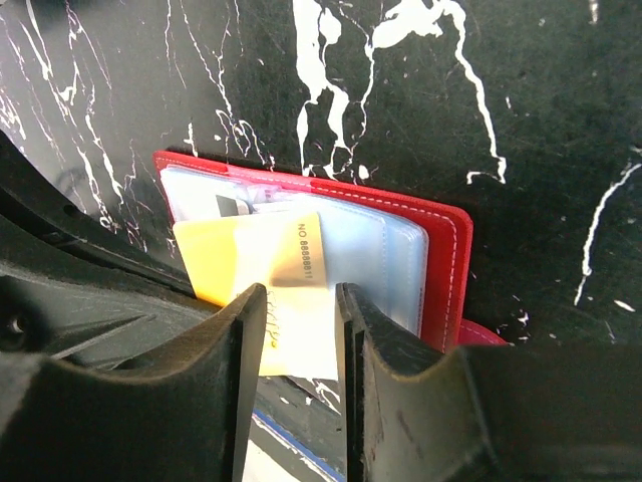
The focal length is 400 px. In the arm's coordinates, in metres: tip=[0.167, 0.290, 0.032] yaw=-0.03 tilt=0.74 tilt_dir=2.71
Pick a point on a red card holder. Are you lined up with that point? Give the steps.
Red card holder: at (446, 225)
Going straight down, the gripper lands at: (300, 289)
Error right in the picture ≈ 0.045 m
Error up in the picture ≈ 0.039 m
Picture right, in the arm's axes = (cos(yaw), sin(yaw)) = (cos(-0.03), sin(-0.03)) = (1.000, -0.030)
Picture up, in the arm's axes = (-sin(yaw), cos(yaw)) = (0.030, 1.000)
Move = error right × picture right + error up × picture up = 0.045 × (1.000, -0.030) + 0.039 × (0.030, 1.000) = (0.046, 0.038) m
Goal = tip + move = (0.167, 0.290) + (0.046, 0.038) = (0.213, 0.328) m
Length of the move = √(0.046² + 0.038²) = 0.060 m
Lined up (within 0.02 m)? 0.060 ≥ 0.02, so no
